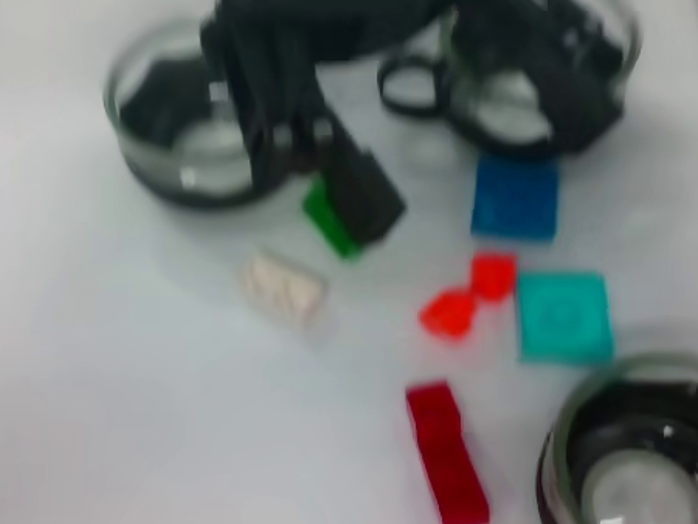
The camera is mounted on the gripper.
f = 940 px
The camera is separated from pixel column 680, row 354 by 34 cm.
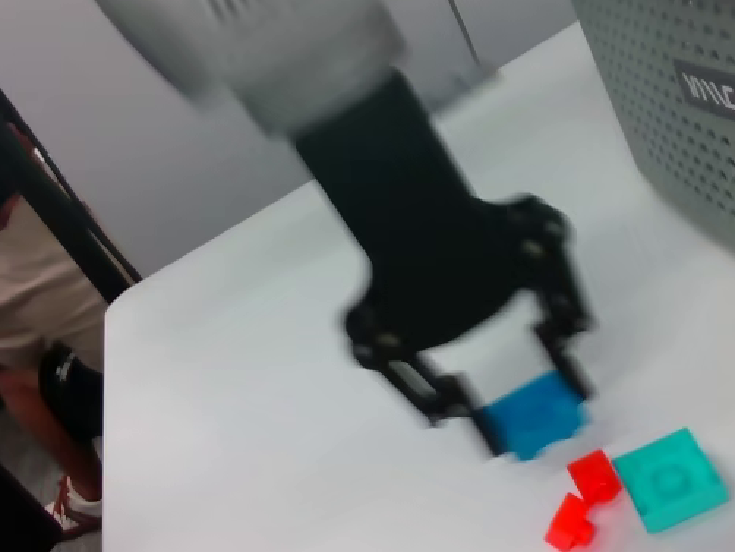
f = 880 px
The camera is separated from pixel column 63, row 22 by 77 cm.
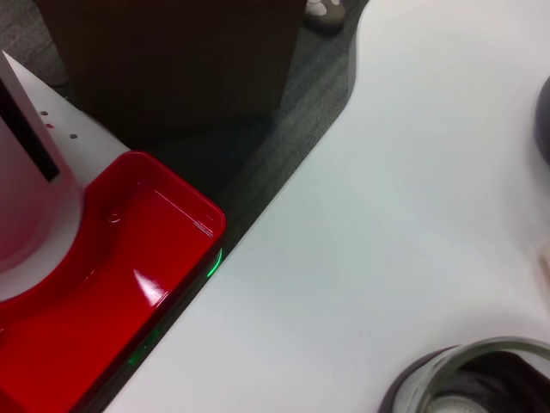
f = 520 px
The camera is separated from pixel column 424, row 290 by 22 cm.
